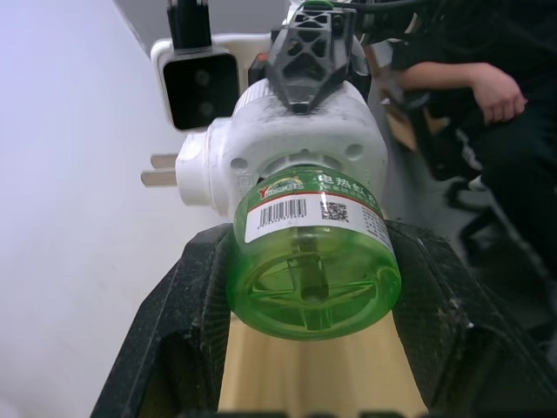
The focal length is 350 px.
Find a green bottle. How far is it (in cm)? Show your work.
Position in the image: (314, 272)
Edge pixels: (232, 253), (392, 253)
Span in pixels = 392 - 232 = 160 px
Actual span ~ 3.6 cm
Depth = focal length * actual span / span in pixels = 350 * 3.6 / 160 = 7.9 cm
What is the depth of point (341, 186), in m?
0.08
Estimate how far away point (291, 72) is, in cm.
11.4
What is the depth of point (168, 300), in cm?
6.5
